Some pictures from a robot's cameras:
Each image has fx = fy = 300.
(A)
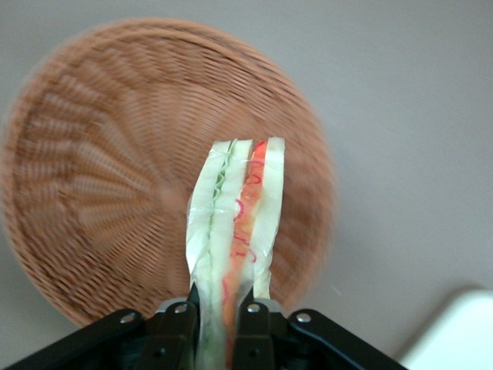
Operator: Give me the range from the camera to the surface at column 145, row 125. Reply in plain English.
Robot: It's 29.5 centimeters away.
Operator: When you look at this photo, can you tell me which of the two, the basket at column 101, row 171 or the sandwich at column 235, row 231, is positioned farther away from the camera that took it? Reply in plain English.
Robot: The basket sits farther back.
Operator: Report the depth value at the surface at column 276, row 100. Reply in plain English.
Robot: Roughly 24.4 centimeters from the viewpoint.
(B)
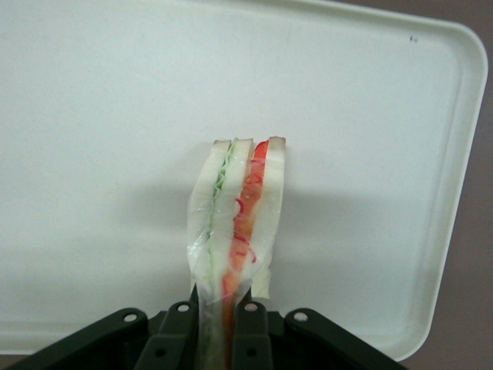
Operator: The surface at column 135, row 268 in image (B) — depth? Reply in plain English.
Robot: It's about 22.5 centimeters away.
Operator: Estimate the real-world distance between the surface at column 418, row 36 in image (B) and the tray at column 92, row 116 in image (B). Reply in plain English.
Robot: It's about 23.8 centimeters.
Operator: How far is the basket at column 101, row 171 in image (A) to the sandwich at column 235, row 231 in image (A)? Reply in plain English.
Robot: Best guess: 22.0 centimeters.
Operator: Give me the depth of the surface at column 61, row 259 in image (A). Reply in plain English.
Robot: Estimated at 29.2 centimeters.
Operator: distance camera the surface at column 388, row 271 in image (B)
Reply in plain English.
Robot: Roughly 24.2 centimeters from the viewpoint.
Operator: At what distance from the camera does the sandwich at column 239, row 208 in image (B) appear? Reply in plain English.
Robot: Roughly 14.9 centimeters from the viewpoint.
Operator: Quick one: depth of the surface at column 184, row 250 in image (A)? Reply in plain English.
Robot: Around 31.2 centimeters.
